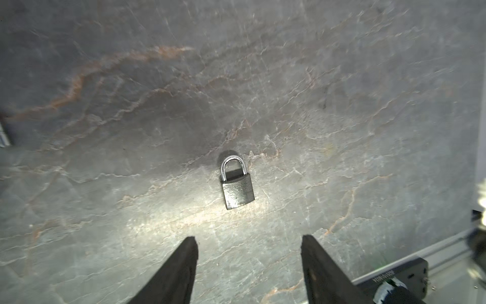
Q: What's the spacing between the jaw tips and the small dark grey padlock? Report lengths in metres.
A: The straight-line distance between the gripper tips and the small dark grey padlock is 0.083 m.
